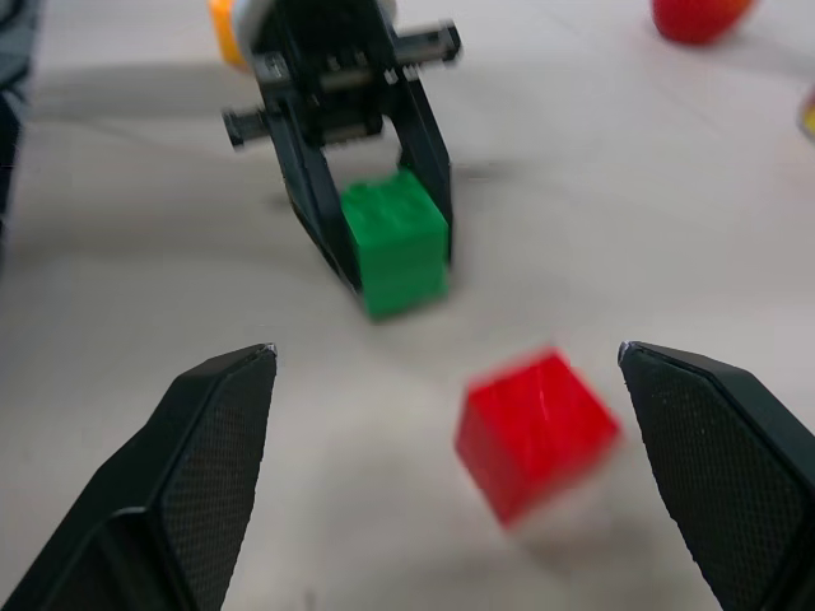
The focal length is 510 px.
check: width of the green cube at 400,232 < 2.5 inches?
yep
